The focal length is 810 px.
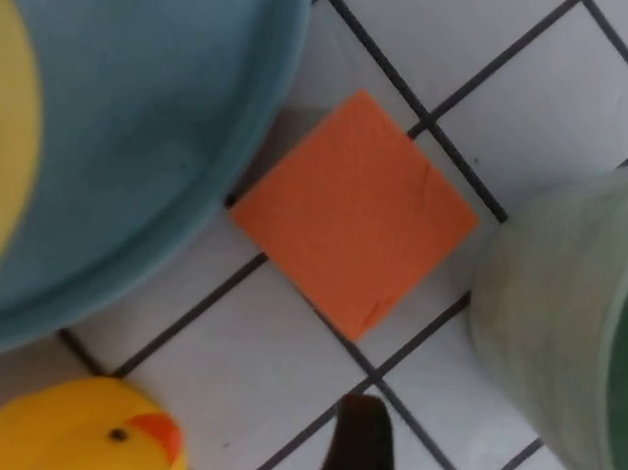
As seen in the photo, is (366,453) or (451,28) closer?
(366,453)

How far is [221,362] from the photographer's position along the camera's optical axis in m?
0.216

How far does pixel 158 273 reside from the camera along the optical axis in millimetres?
215

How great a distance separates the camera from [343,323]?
0.604 feet

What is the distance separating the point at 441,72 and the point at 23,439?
0.466 feet

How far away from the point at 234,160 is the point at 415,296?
6.8 cm

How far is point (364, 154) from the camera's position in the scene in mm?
184

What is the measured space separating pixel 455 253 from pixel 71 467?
0.114 metres

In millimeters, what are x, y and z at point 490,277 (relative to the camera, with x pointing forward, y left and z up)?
(201, -44, -11)

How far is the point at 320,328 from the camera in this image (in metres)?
0.219

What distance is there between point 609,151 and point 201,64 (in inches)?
4.59

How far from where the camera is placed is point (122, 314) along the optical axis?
0.699ft

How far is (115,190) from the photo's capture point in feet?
0.689

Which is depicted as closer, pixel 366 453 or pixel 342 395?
pixel 366 453

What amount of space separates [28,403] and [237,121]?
84 millimetres

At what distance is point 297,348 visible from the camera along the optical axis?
219 millimetres

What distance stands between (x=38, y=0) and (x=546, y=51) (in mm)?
137

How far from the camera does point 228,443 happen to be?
0.215 m

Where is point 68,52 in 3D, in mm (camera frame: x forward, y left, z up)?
(209, 63, 47)

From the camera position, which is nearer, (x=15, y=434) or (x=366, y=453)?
(x=366, y=453)

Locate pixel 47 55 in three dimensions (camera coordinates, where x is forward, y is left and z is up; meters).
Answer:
(0.208, 0.068, 0.046)
